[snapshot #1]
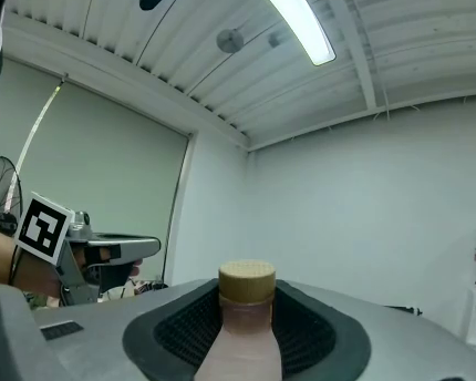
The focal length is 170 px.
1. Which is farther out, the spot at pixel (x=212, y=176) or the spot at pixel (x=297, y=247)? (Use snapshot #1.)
The spot at pixel (x=212, y=176)
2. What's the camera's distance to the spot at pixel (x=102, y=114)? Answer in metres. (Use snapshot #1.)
1.61 metres
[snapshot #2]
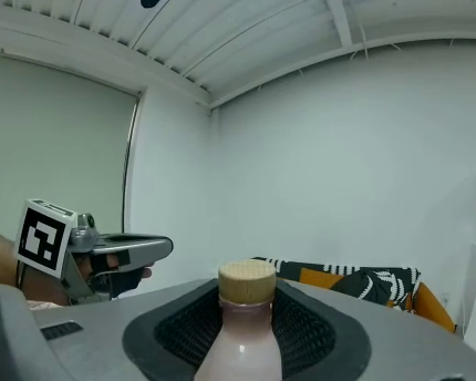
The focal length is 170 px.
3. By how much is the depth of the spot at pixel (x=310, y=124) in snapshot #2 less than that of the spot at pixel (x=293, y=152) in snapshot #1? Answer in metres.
0.80 metres
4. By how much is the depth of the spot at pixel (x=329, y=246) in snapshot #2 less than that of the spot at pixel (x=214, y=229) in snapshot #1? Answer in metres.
0.91 metres
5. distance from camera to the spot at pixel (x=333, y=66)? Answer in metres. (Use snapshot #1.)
1.36 metres
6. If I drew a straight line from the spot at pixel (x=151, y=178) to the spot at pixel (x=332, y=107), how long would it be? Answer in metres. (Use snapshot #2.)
2.01 metres
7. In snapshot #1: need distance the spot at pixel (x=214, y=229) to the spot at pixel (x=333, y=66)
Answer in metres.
2.38 metres
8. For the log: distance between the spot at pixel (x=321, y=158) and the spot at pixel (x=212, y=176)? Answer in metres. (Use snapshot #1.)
1.48 metres
